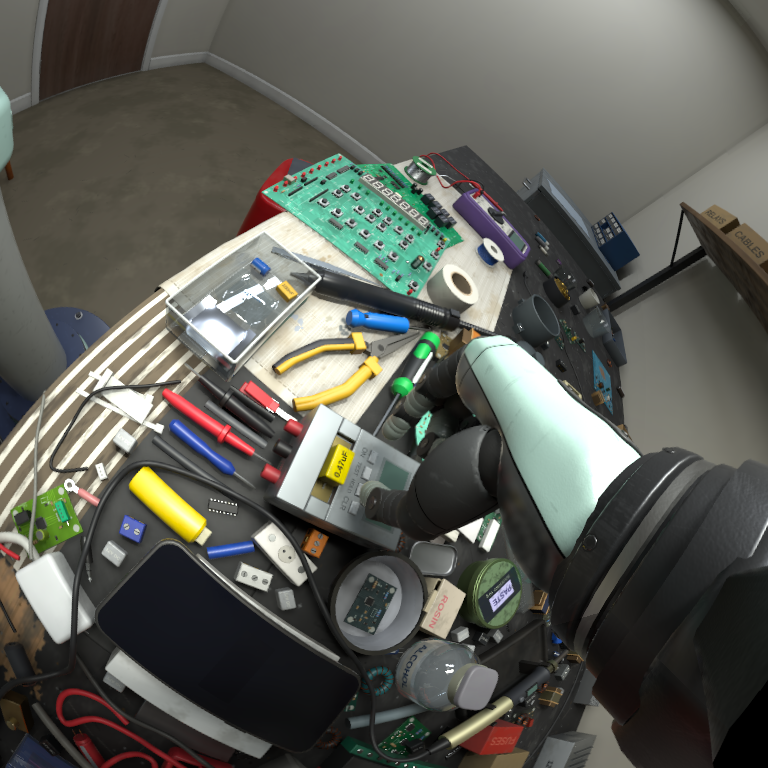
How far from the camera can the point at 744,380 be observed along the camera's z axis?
1.426 ft

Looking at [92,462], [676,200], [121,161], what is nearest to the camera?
[92,462]

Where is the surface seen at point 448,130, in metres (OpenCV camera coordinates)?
(0.366, -1.438, 1.488)

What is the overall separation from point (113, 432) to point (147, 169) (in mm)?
1507

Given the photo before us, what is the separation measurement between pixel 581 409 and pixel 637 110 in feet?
6.671

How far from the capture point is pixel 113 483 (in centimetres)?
15.8

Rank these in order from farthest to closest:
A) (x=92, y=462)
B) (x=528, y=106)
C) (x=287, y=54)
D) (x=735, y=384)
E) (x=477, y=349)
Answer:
(x=287, y=54), (x=528, y=106), (x=735, y=384), (x=92, y=462), (x=477, y=349)

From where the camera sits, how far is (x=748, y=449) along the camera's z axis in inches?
14.19

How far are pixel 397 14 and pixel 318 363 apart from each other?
216.6 cm

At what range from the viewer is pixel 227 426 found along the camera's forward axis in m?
0.212

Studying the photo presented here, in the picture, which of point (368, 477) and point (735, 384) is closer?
point (368, 477)

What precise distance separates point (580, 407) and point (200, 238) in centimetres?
131.2

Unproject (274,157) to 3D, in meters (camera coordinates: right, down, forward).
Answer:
(-0.577, -1.194, 1.411)

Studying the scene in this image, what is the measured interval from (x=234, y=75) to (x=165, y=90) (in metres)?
0.647

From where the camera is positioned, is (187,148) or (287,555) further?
(187,148)

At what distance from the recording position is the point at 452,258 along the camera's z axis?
48.7cm

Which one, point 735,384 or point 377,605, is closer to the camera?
point 377,605

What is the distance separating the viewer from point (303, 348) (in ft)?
0.887

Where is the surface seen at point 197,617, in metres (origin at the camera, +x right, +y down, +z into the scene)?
(-0.102, 0.128, 0.131)

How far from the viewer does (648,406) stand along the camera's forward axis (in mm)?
679

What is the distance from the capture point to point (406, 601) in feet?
0.774

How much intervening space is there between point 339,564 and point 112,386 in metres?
0.212

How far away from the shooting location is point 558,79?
1.016 meters
